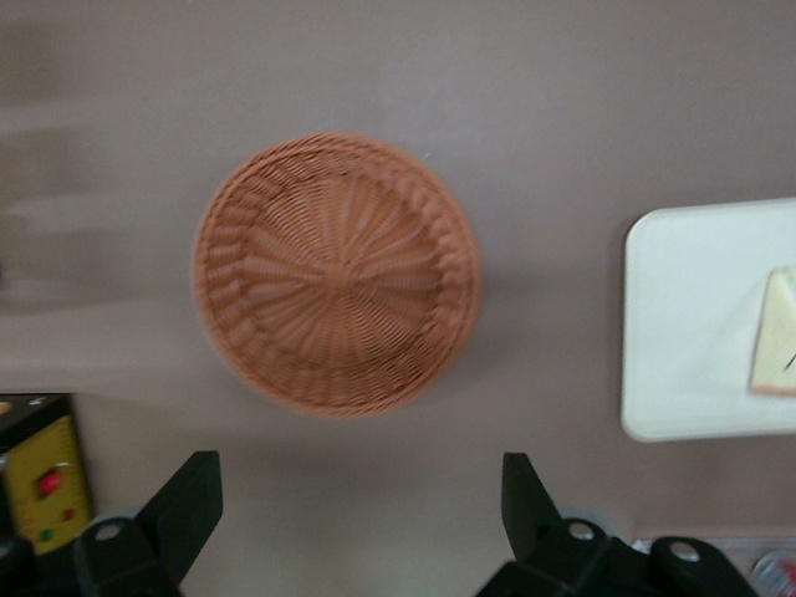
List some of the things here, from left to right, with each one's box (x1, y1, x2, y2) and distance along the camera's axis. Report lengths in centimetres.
1. yellow black box: [0, 393, 93, 556], 54.3 cm
2. brown wicker basket: [194, 133, 480, 417], 53.0 cm
3. white cutting board: [622, 198, 796, 442], 52.7 cm

